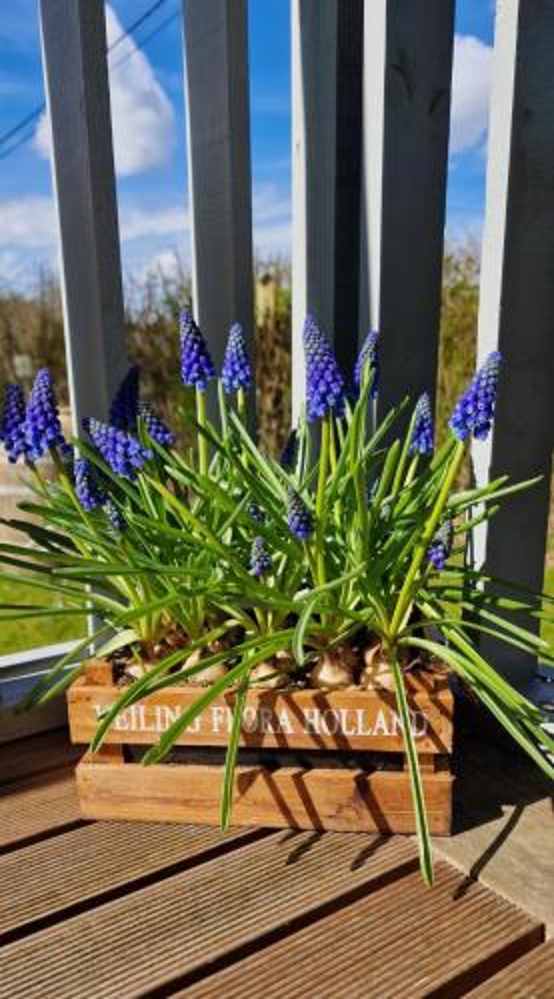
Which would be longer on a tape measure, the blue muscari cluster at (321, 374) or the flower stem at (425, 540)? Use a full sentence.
Of the two objects, the blue muscari cluster at (321, 374) and the flower stem at (425, 540), the larger is the flower stem.
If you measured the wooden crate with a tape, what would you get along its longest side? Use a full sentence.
Taking its longest dimension, the wooden crate measures about 19.8 cm.
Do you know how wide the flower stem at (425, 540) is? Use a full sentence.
The flower stem at (425, 540) has a width of 0.5 cm.
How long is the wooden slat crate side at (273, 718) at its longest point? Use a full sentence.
Measured end to end, the wooden slat crate side at (273, 718) is approximately 20.2 cm.
